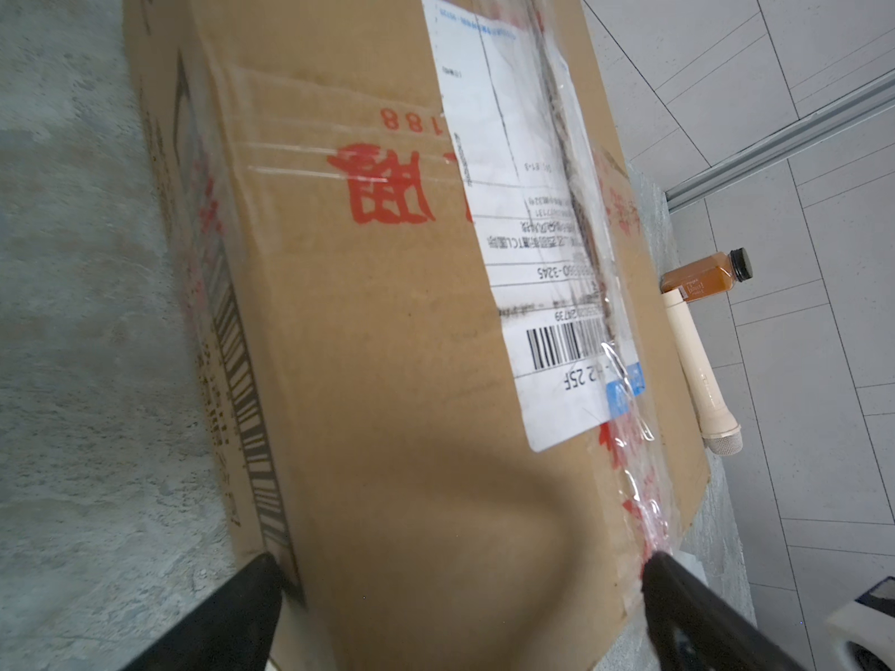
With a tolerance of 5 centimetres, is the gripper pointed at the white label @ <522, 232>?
no

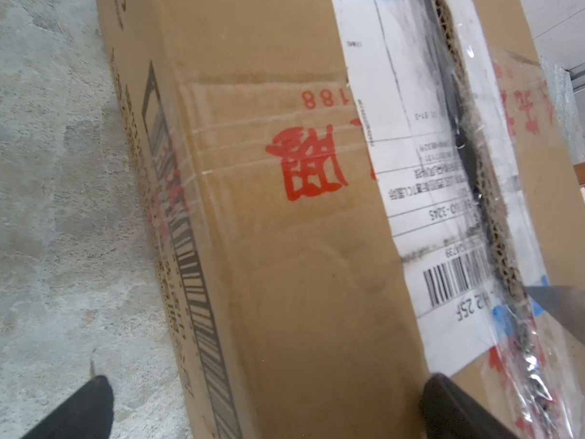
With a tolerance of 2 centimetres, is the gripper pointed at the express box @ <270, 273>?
no

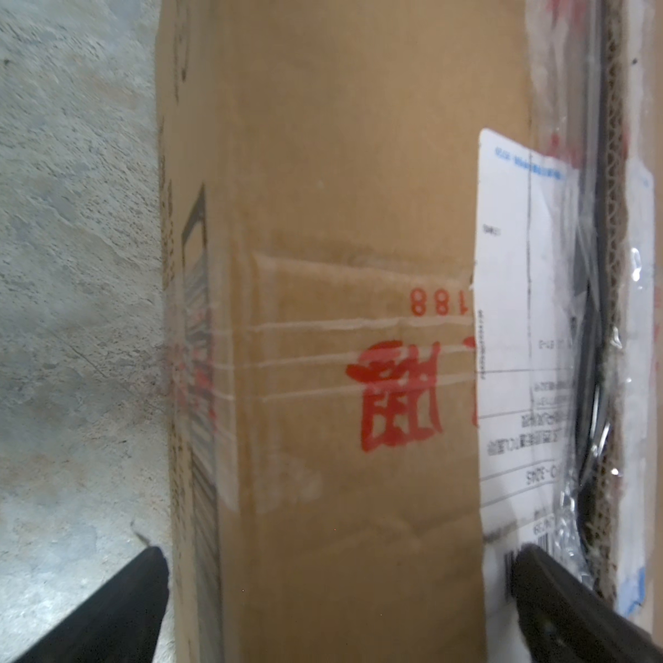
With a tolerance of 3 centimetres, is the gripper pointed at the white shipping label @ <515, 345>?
no

